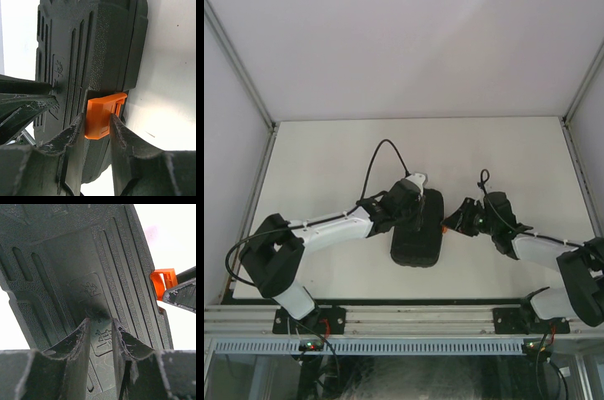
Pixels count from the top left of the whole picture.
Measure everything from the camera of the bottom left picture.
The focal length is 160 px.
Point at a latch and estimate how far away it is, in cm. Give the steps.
Location: (160, 283)
Endpoints: (154, 286), (176, 279)
Apparent span = sqrt((176 - 154)^2 + (286 - 279)^2) = 23 px
Physical span: about 2.3 cm
Distance = focal length * physical span / apparent span = 160 * 2.3 / 23 = 16.0 cm
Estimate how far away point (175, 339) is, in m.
0.24
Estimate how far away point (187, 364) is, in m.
0.03
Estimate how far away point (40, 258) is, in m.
0.13
